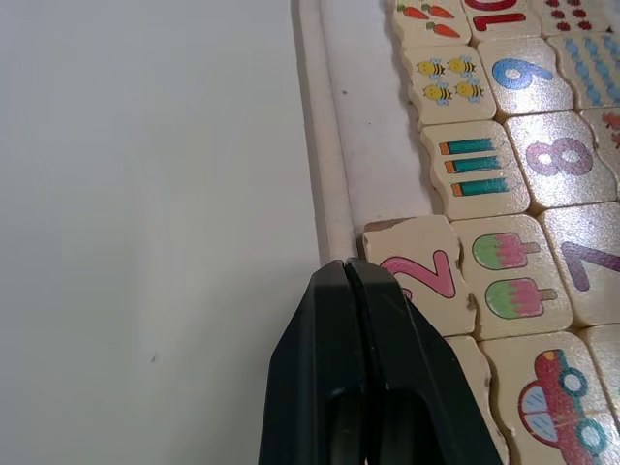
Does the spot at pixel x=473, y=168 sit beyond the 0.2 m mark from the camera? Nope.
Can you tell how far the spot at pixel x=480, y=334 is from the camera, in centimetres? Looks like 10.4 cm.
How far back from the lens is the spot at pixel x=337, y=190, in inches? Estimated at 4.9 in.
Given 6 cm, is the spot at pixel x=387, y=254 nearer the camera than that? Nope.
